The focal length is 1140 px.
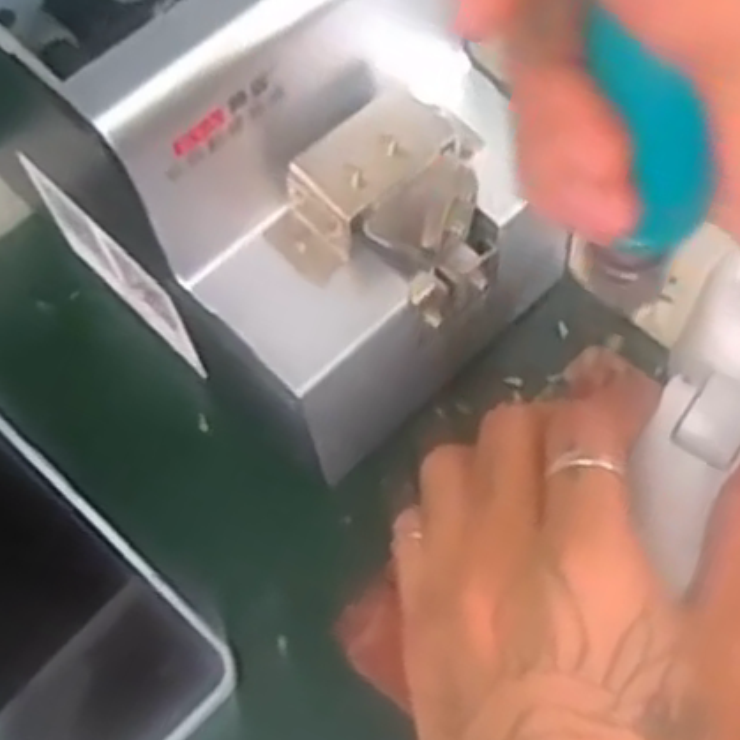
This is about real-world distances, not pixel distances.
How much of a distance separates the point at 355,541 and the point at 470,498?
0.09m

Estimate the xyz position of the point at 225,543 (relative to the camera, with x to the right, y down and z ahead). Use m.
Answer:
(-0.048, 0.060, 0.393)

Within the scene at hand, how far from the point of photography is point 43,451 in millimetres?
411

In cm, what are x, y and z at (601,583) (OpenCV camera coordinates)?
(5.6, 5.2, 26.8)

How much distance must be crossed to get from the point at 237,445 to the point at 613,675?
18.9cm

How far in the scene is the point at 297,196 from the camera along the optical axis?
0.35 m

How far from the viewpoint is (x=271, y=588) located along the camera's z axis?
15.16 inches

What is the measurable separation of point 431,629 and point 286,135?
0.16 meters

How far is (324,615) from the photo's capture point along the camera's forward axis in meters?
0.38

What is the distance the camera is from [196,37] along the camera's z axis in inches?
12.02

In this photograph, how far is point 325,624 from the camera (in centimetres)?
38.1

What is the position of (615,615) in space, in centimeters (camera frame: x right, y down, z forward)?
(5.9, 5.9, 26.6)

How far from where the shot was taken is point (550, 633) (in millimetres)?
270

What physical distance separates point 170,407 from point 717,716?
0.23m

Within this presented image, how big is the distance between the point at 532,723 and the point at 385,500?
137 mm

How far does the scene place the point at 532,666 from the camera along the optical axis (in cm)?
26.9

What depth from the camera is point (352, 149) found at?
337 mm
